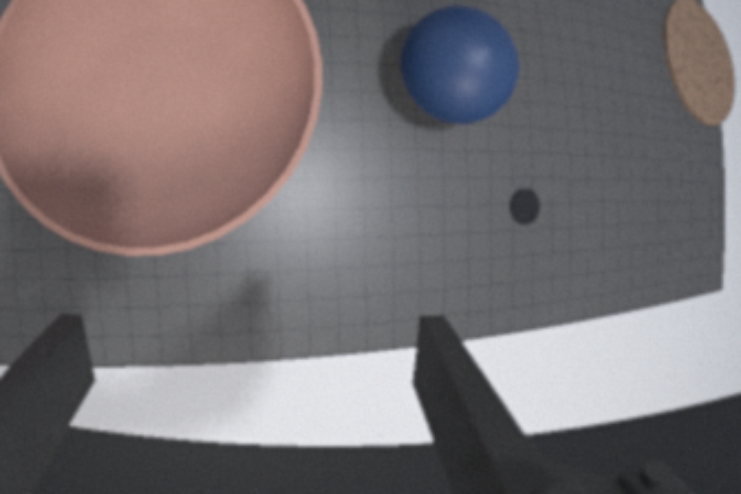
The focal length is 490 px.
The coin seen at x=523, y=206 — depth? [mm] Roughly is fine. 252mm.
The gripper needs to line up with the coin seen at x=523, y=206; what side-to-side move does that take? [mm] Roughly is fine. Right 136mm.
How far should the hand move laterally to line up with the ball? [mm] Roughly is fine. Right 79mm.
How far left or right should I steer the arm to line up with the bowl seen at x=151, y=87? [mm] Roughly is fine. Left 56mm.
What's the distance to the bowl from the camera position? [mm] Roughly is fine. 214mm.
How much more must the gripper move forward for its fingers to be level with the ball? [mm] Roughly is fine. 109mm.
In which lateral direction, left or right, does the coaster seen at x=700, y=62 sit relative to the gripper? Right.
Range to the point at x=320, y=371? [mm] Roughly is fine. 238mm.
